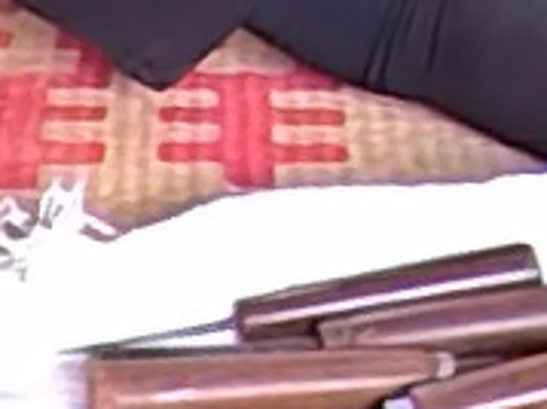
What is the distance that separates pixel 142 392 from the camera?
53.1 centimetres

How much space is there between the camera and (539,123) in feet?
2.170

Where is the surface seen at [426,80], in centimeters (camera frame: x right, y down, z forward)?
(6.0, -4.9, 67.3)

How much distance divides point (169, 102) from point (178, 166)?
0.125 feet

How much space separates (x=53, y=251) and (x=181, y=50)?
0.112m

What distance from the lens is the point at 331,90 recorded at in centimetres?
70.2

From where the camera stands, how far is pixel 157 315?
576 millimetres

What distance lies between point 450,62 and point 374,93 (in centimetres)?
4.5

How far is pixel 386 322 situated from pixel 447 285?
2.8 centimetres

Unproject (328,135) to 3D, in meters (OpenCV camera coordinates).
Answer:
(0.022, -0.027, 0.680)

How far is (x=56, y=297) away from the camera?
570mm

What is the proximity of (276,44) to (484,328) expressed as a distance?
0.168 m

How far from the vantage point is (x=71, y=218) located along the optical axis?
0.576 meters

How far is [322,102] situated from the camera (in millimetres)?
697

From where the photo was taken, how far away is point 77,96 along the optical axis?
0.692m

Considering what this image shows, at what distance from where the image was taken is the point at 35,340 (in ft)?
1.838

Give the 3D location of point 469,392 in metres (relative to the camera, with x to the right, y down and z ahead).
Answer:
(0.062, 0.060, 0.538)
